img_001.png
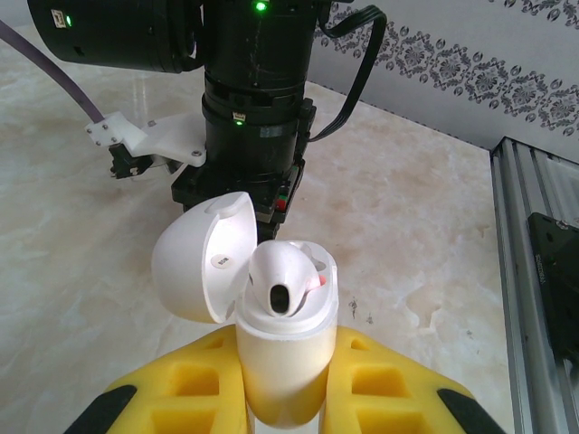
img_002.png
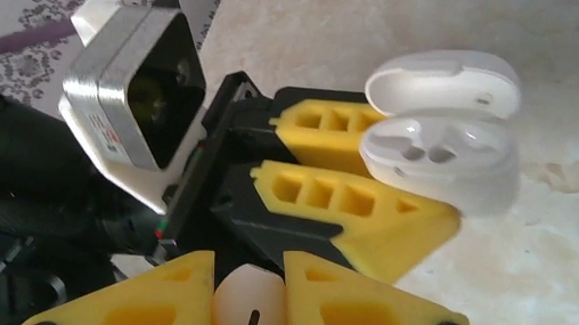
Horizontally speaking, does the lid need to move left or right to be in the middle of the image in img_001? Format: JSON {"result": "right"}
